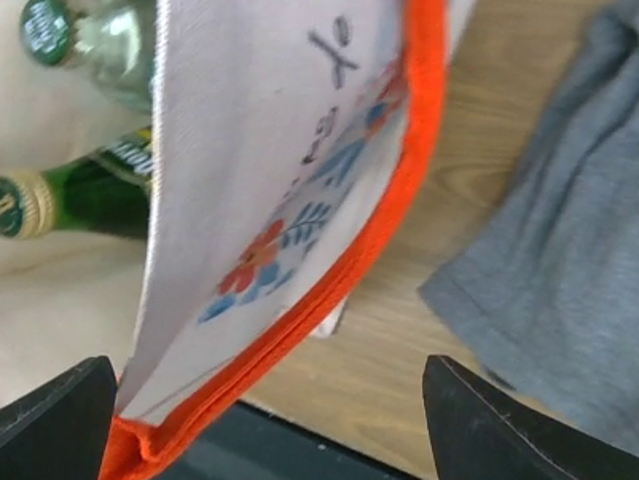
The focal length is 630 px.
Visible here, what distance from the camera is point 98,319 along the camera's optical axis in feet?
0.902

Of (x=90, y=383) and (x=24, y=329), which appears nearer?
(x=90, y=383)

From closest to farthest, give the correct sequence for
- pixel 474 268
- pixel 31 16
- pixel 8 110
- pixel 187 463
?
pixel 31 16 < pixel 8 110 < pixel 474 268 < pixel 187 463

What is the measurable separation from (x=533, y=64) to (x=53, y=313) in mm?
261

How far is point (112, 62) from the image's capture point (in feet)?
0.867

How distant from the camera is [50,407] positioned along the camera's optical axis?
106 mm

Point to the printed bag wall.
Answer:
(270, 109)

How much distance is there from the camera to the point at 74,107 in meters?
0.325

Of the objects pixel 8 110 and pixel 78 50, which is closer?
pixel 78 50

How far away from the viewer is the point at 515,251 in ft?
1.047

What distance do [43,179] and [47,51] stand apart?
0.050m

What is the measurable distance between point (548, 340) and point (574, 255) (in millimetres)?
45

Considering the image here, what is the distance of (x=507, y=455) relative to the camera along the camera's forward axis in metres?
0.090

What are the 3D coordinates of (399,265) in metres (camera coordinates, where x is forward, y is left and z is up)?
(0.377, -0.047, -0.016)

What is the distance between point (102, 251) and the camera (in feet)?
1.139

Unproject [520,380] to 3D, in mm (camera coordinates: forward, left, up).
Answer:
(328, -105, -74)

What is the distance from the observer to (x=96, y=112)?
13.30 inches

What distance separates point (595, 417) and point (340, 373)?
0.159m
